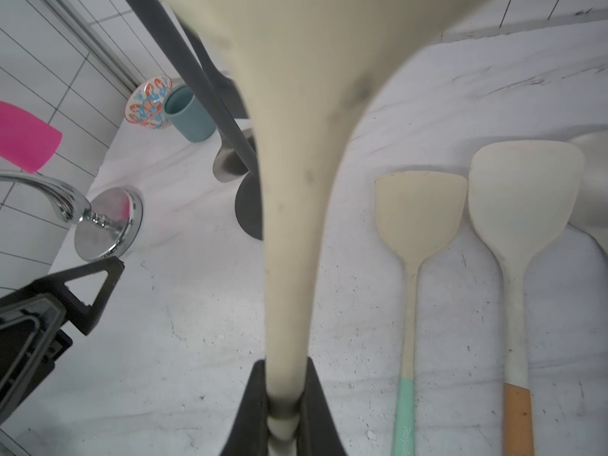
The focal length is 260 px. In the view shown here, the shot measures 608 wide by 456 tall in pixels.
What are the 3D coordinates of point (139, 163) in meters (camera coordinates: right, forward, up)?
(-0.357, 0.521, 0.129)

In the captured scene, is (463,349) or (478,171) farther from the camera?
(478,171)

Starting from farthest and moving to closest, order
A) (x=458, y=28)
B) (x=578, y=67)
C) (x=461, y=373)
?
(x=458, y=28), (x=578, y=67), (x=461, y=373)

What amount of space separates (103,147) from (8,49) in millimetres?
224

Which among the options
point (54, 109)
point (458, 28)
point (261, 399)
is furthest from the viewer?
point (54, 109)

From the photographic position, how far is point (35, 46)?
471 mm

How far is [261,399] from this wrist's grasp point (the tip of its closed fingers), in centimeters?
2.4

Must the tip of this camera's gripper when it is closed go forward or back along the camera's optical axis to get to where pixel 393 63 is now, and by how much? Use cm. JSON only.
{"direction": "back", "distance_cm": 4.7}

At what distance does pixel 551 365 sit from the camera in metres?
0.25

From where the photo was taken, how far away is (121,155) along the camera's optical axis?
1.806ft

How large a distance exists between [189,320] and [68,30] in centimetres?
66.5

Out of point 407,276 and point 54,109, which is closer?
point 407,276

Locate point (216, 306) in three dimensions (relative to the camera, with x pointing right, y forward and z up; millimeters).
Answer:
(-130, 361, -106)

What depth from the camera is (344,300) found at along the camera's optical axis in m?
0.32

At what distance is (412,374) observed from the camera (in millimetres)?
271

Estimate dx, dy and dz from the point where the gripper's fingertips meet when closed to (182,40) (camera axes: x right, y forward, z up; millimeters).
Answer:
(-87, 95, 186)

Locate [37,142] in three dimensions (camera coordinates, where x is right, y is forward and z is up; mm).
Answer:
(-435, 377, 130)

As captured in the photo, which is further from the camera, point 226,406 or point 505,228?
point 226,406

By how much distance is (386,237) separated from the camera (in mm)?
320

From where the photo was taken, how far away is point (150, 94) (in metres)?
0.54

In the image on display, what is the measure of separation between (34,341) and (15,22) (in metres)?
0.65

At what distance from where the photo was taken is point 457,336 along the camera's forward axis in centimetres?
27.9

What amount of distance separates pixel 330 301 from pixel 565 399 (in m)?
0.22

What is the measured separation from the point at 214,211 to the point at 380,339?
0.31 meters

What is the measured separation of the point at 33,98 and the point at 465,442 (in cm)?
85.7

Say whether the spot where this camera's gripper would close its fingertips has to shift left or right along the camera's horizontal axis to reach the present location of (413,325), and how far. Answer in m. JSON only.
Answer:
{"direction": "right", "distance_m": 0.125}

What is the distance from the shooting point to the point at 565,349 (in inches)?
10.02
